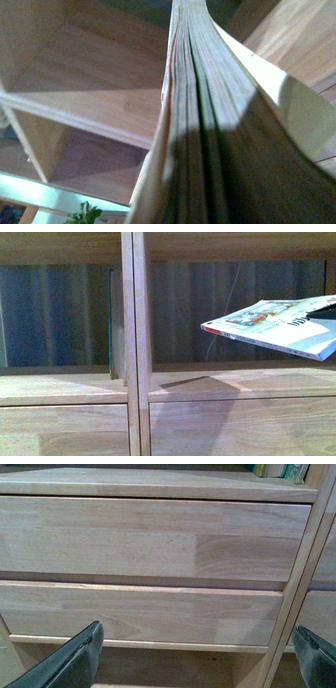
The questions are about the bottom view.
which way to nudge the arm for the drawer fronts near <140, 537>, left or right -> left
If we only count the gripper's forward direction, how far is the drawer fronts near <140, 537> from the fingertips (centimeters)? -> 28.5 cm ahead.
